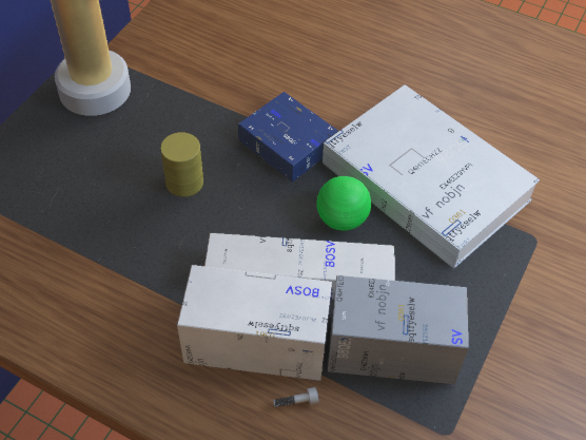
If I'm looking through this camera, how far away is the point at <257, 103>? (in m) Format: JSON
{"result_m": 1.011}
What's the depth of the box at pixel <286, 135> in this frame? (in m) Format: JSON
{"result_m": 0.942}
What is the depth value of the book at pixel <430, 174>? (in m) Format: JSON
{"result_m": 0.906}
